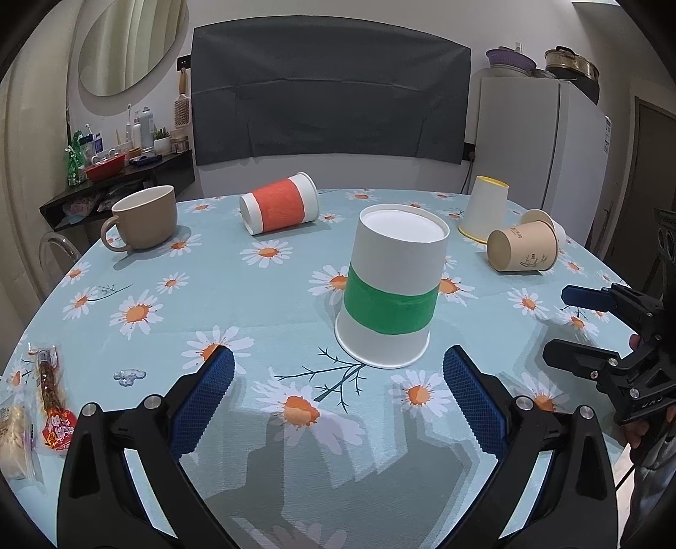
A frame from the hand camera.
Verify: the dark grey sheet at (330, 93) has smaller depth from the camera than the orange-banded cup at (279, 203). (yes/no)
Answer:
no
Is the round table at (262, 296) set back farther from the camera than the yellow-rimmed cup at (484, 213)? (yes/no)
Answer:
no
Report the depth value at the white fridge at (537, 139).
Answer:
Roughly 64.8 centimetres.
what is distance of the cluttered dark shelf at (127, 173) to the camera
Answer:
Estimated at 58.4 centimetres.
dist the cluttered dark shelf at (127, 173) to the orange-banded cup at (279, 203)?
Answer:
Around 70.3 centimetres, point to point.
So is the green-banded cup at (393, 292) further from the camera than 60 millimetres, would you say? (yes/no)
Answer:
yes
